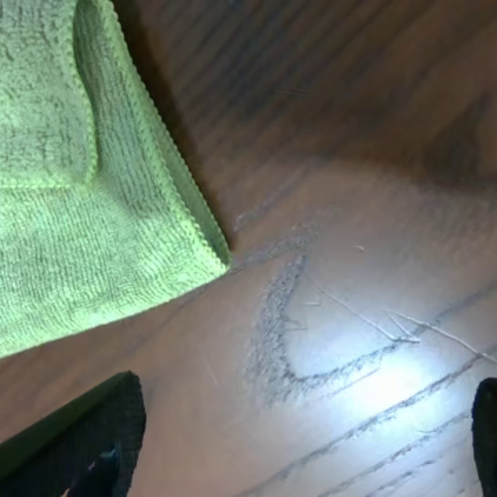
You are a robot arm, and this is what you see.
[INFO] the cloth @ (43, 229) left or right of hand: left
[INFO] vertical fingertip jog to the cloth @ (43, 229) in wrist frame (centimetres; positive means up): +1.0
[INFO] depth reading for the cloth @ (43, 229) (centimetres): 16.1
